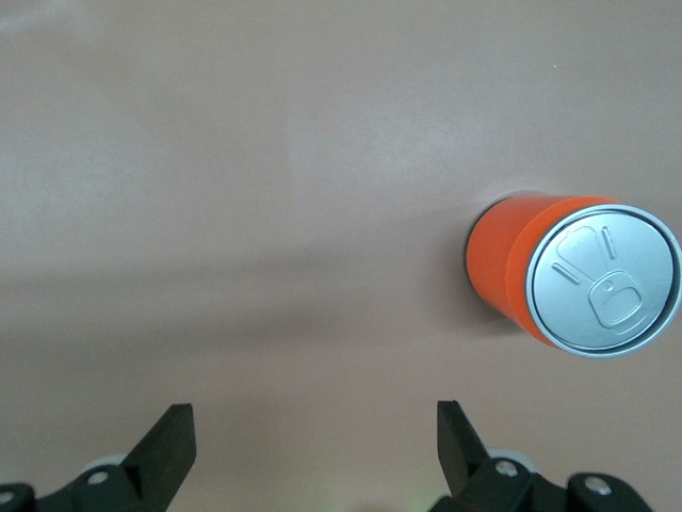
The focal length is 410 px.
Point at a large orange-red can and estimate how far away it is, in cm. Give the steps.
Position in the image: (581, 269)
Endpoints: (571, 352), (576, 197)
Size in the image = sqrt((576 - 571)^2 + (352 - 197)^2) = 155 px
True size ≈ 16.9 cm
Depth = focal length * true size / size in the image = 410 * 16.9 / 155 = 44.7 cm
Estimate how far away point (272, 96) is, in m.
0.60
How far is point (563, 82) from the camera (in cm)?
59.3
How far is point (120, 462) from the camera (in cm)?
12.8
